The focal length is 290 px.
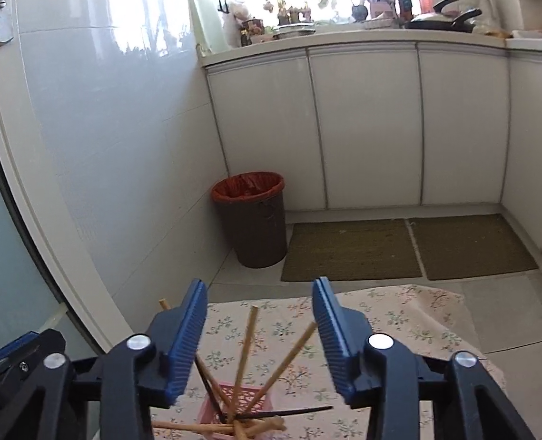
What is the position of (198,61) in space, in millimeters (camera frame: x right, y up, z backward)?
(-272, 601, -973)

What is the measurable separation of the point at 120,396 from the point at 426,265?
105.6cm

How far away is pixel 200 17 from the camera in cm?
92.1

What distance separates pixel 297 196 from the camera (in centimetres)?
122.9

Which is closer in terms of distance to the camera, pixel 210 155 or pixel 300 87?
pixel 300 87

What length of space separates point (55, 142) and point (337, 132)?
36.08 inches

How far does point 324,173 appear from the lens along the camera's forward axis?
1.15 metres

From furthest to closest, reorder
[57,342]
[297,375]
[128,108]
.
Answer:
[128,108] → [297,375] → [57,342]

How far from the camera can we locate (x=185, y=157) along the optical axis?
91.2 centimetres

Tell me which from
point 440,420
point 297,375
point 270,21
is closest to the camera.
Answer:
point 440,420

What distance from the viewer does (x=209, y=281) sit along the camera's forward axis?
1.06m

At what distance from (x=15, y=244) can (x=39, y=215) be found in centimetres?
5.5

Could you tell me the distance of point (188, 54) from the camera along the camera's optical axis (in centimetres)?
90.9

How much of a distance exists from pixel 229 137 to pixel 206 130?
0.13 m

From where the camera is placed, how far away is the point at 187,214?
0.93 m

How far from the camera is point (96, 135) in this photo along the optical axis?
54.4cm

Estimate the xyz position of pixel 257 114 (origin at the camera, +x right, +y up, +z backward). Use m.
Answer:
(-0.049, 0.404, -1.077)

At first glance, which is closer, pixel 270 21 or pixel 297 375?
pixel 297 375

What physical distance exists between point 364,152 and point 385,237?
1.132 feet

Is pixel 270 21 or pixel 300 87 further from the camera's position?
pixel 270 21

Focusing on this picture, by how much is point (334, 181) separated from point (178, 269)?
688mm

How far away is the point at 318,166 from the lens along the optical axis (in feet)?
3.73

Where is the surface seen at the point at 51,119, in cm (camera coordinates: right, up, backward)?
(-41.6, 19.0, -41.9)
